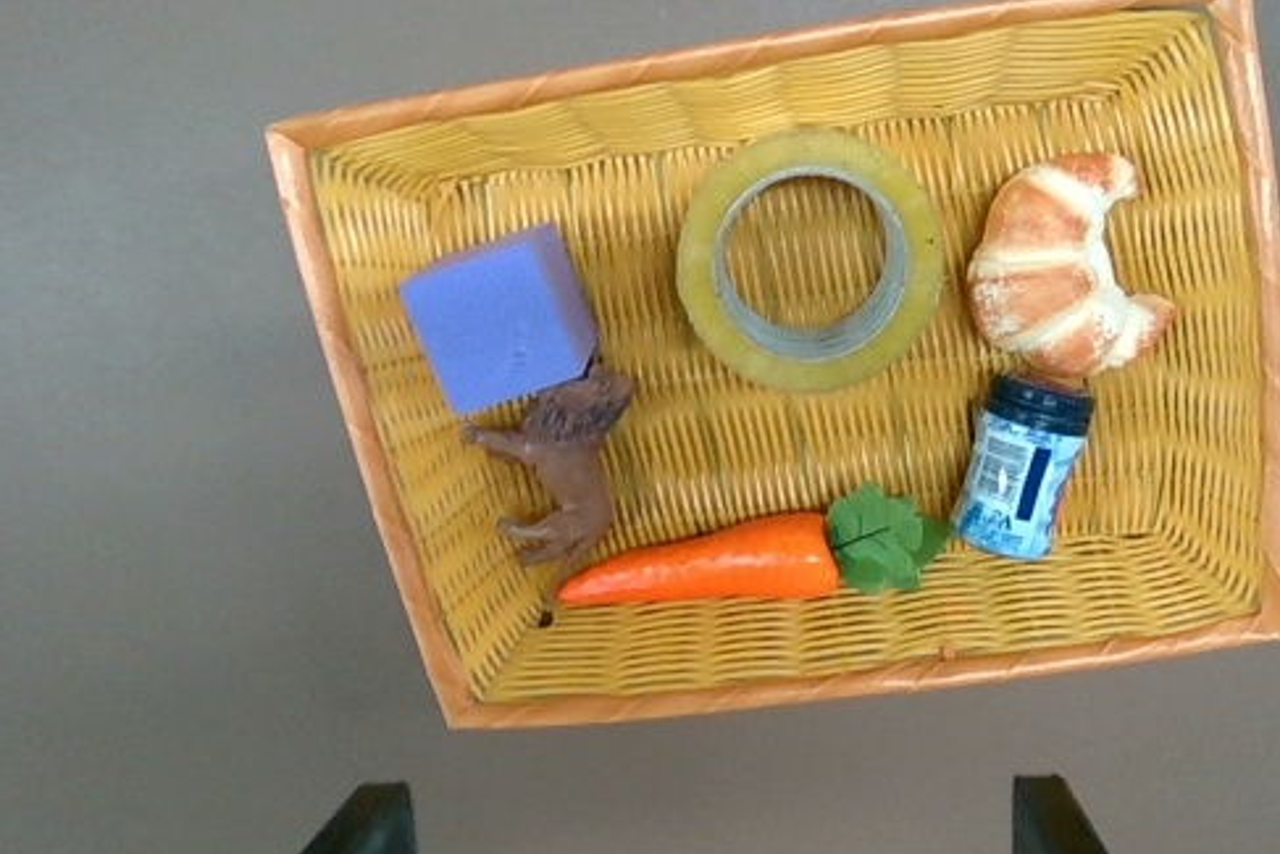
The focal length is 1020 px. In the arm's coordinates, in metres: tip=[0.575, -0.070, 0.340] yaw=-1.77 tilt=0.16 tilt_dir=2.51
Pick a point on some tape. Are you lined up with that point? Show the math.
Tape: at (810, 361)
Where the gripper would land: (796, 390)
Offset right in the picture ≈ 0.006 m
Offset up in the picture ≈ 0.014 m
Picture right, in the arm's axes = (cos(yaw), sin(yaw)) = (cos(-1.77), sin(-1.77)) = (-0.198, -0.980)
Picture up, in the arm's axes = (-sin(yaw), cos(yaw)) = (0.980, -0.198)
Move = offset right × picture right + offset up × picture up = 0.006 × (-0.198, -0.980) + 0.014 × (0.980, -0.198) = (0.013, -0.009) m
Goal = tip + move = (0.575, -0.070) + (0.013, -0.009) = (0.588, -0.079) m
Length of the move = √(0.013² + (-0.009)²) = 0.016 m
Lined up (within 0.02 m)? 0.016 < 0.02, so yes
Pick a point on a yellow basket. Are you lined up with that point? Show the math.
Yellow basket: at (1173, 558)
Where the gripper would land: (796, 390)
Offset right in the picture ≈ 0.178 m
Offset up in the picture ≈ -0.089 m
Picture right, in the arm's axes = (cos(yaw), sin(yaw)) = (cos(-1.77), sin(-1.77)) = (-0.198, -0.980)
Picture up, in the arm's axes = (-sin(yaw), cos(yaw)) = (0.980, -0.198)
Move = offset right × picture right + offset up × picture up = 0.178 × (-0.198, -0.980) + (-0.089) × (0.980, -0.198) = (-0.122, -0.157) m
Goal = tip + move = (0.575, -0.070) + (-0.122, -0.157) = (0.453, -0.227) m
Length of the move = √((-0.122)² + (-0.157)²) = 0.199 m
Lined up (within 0.02 m)? 0.199 ≥ 0.02, so no
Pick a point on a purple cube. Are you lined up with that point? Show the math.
Purple cube: at (500, 314)
Where the gripper would land: (796, 390)
Offset right in the picture ≈ -0.121 m
Offset up in the picture ≈ 0.038 m
Picture right, in the arm's axes = (cos(yaw), sin(yaw)) = (cos(-1.77), sin(-1.77)) = (-0.198, -0.980)
Picture up, in the arm's axes = (-sin(yaw), cos(yaw)) = (0.980, -0.198)
Move = offset right × picture right + offset up × picture up = -0.121 × (-0.198, -0.980) + 0.038 × (0.980, -0.198) = (0.061, 0.111) m
Goal = tip + move = (0.575, -0.070) + (0.061, 0.111) = (0.636, 0.041) m
Length of the move = √(0.061² + 0.111²) = 0.127 m
Lined up (within 0.02 m)? 0.127 ≥ 0.02, so no
